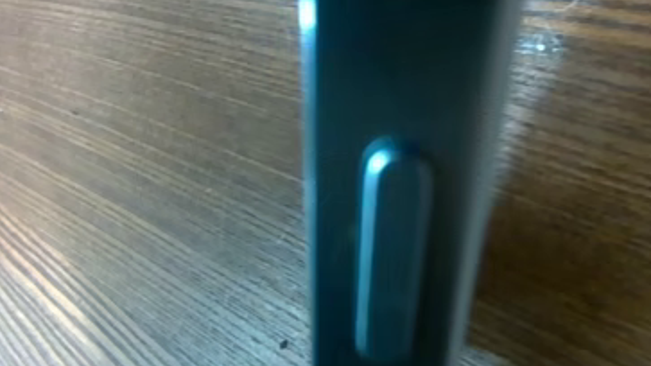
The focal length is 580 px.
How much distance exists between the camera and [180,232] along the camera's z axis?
0.613 feet

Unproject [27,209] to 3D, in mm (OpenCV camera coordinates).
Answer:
(-129, 11, 259)

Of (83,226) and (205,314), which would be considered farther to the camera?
(83,226)

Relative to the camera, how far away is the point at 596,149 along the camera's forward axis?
0.103 metres

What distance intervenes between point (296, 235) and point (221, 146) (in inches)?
1.49

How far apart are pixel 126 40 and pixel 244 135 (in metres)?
0.067

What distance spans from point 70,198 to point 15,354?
9.9 centimetres

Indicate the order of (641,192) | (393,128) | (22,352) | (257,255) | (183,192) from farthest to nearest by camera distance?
1. (22,352)
2. (183,192)
3. (257,255)
4. (641,192)
5. (393,128)

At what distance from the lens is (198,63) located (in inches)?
6.95

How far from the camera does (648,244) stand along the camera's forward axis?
0.098 m

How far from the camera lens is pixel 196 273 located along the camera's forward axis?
7.18 inches

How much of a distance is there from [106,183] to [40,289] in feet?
0.247

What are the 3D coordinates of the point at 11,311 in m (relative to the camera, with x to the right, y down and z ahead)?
(-0.146, 0.060, 0.277)

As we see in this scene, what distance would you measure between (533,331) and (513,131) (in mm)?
40

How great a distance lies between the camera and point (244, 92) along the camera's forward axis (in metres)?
0.163

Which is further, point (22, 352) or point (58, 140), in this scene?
point (22, 352)

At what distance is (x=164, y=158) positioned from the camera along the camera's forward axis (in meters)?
0.190

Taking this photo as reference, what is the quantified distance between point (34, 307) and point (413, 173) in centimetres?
25.9

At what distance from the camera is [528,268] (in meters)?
0.113

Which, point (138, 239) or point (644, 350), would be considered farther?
point (138, 239)

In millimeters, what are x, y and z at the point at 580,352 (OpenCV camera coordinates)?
(48, 32, 107)

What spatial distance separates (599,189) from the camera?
0.337 ft

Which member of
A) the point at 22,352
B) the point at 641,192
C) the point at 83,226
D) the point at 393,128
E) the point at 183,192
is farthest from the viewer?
the point at 22,352
